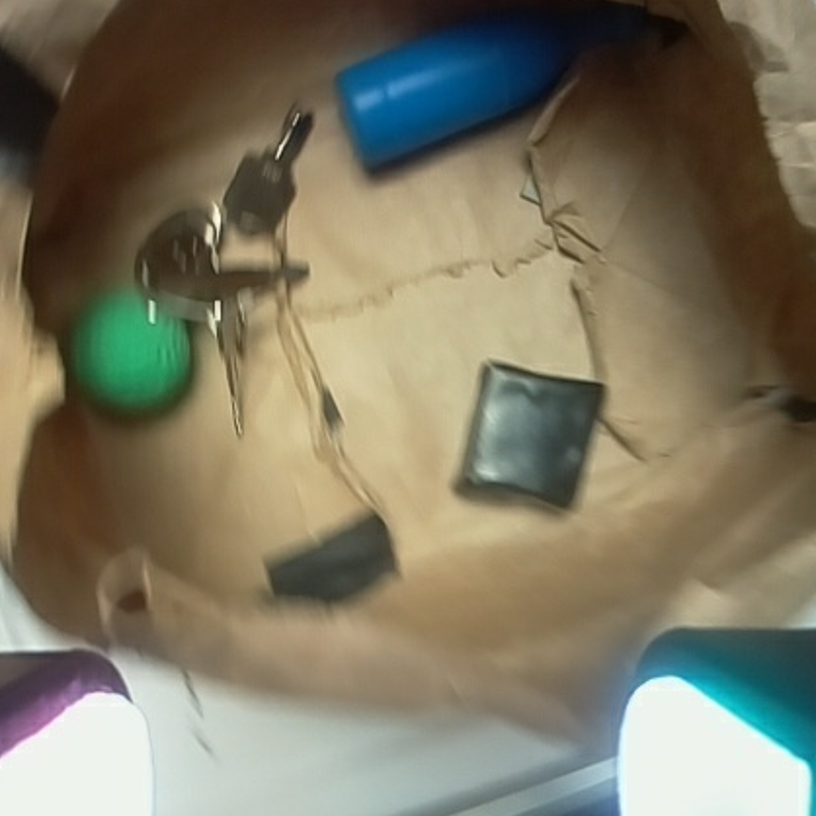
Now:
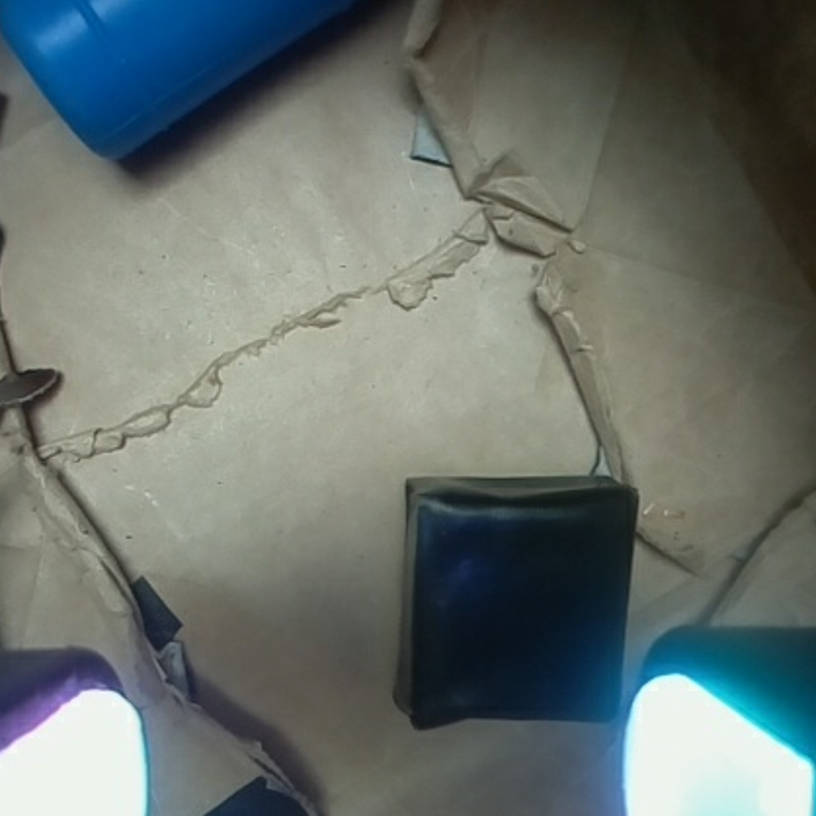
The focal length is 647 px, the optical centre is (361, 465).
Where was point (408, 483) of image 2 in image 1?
[482, 363]
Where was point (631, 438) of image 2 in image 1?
[613, 370]
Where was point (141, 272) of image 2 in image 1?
[364, 227]
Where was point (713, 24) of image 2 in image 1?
[700, 153]
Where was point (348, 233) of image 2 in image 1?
[478, 229]
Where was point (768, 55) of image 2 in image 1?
[725, 174]
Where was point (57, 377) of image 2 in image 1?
[307, 271]
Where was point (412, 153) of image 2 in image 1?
[521, 193]
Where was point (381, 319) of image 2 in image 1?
[486, 278]
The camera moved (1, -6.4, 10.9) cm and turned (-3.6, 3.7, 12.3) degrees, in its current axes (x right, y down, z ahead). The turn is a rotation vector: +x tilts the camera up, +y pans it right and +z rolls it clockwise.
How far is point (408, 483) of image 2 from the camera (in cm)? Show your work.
Match in image 1: (482, 363)
Lens distortion: small
Corrected for the turn = (482, 363) rotated by (3.6, -3.7, -12.3) degrees = (412, 303)
Shift in y = 303 - 483 = -180 px
Pixels from centre = 303 - 465 = -162 px
Depth = (focal length * move down - pixels from centre * move ahead) / shift = (647 * (-6.4) - (-162) * 10.9) / (-180) = (-4140.8 - (-1765.8)) / (-180) = -2375 / (-180) = 13.2 cm
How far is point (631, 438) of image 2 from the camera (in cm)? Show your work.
Match in image 1: (613, 370)
Lens distortion: small
Corrected for the turn = (613, 370) rotated by (3.6, -3.7, -12.3) degrees = (539, 284)
Shift in y = 284 - 438 = -154 px
Pixels from centre = 284 - 465 = -181 px
Depth = (focal length * move down - pixels from centre * move ahead) / shift = (647 * (-6.4) - (-181) * 10.9) / (-154) = (-4140.8 - (-1972.9)) / (-154) = -2167.9 / (-154) = 14.1 cm
